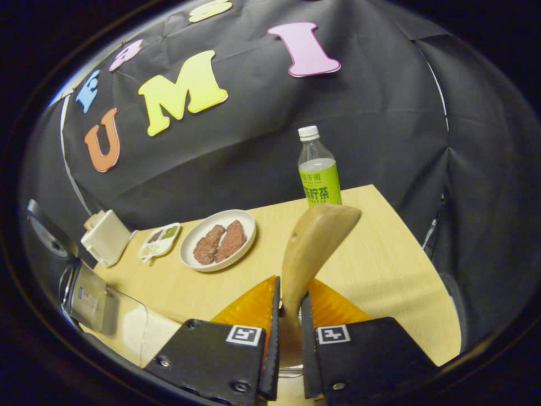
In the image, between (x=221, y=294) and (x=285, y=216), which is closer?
(x=221, y=294)

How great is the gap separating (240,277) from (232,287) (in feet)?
0.095

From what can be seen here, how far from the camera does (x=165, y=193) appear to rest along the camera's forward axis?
670mm

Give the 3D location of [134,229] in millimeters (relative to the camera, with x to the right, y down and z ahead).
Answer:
(-744, 155, 760)

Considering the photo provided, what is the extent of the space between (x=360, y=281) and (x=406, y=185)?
0.537 meters

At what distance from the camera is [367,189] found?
0.408 meters

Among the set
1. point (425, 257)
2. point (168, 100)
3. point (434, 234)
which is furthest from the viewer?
point (434, 234)

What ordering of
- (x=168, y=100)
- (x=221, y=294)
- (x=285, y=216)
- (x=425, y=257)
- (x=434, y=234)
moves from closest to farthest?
(x=425, y=257)
(x=221, y=294)
(x=285, y=216)
(x=168, y=100)
(x=434, y=234)

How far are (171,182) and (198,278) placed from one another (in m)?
0.480

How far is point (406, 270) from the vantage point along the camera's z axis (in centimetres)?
19.0

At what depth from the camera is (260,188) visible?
0.641m

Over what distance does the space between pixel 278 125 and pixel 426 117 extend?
1.778ft

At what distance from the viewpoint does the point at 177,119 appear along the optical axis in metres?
0.533

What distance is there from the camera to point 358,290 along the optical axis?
201mm

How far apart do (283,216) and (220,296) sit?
25.1cm

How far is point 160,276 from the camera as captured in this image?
14.42 inches

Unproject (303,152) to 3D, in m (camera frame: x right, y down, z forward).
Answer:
(0.051, -0.090, 0.271)

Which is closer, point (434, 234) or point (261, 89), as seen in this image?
point (261, 89)

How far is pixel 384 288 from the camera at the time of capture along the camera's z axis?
0.184m

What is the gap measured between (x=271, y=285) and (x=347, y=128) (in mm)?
552

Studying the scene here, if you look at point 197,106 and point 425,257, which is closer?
point 425,257

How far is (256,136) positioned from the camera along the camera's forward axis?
0.548 m

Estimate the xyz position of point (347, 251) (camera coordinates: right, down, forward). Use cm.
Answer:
(12.9, 9.2, 27.4)
